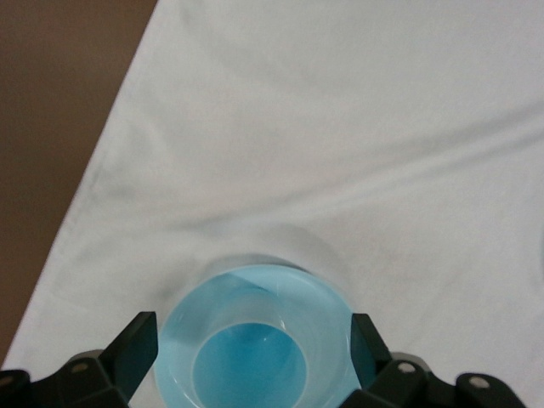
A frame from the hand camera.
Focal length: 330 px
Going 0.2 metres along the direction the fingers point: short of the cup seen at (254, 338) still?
No
